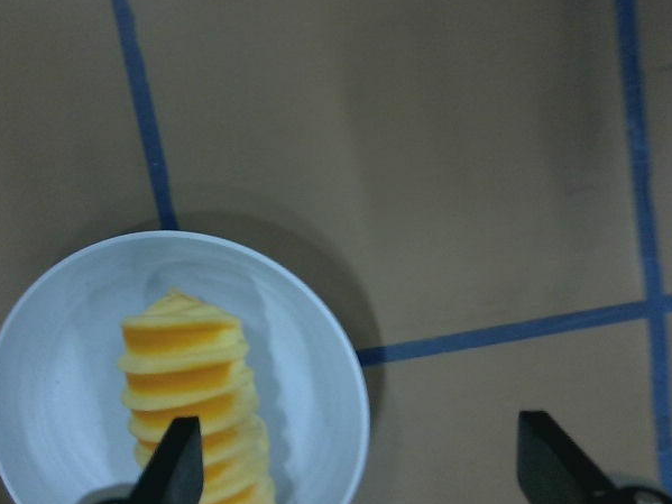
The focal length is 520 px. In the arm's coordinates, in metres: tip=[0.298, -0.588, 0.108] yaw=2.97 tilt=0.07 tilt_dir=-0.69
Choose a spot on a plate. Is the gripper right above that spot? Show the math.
Plate: at (57, 417)
Spot straight below the gripper: (353, 326)
Offset right in the image ≈ -0.167 m
Offset up in the image ≈ -0.049 m
Image right, in the arm's axes = (cos(yaw), sin(yaw)) = (cos(2.97), sin(2.97)) = (-0.985, 0.171)
Image up, in the arm's axes = (-sin(yaw), cos(yaw)) = (-0.171, -0.985)
Move = offset right × image right + offset up × image up = -0.167 × (-0.985, 0.171) + (-0.049) × (-0.171, -0.985) = (0.173, 0.020) m
New position = tip + move = (0.298, -0.588) + (0.173, 0.020) = (0.471, -0.568) m
Distance to move = √(0.173² + 0.020²) = 0.174 m
Lined up (within 0.02 m)? 0.174 ≥ 0.02, so no
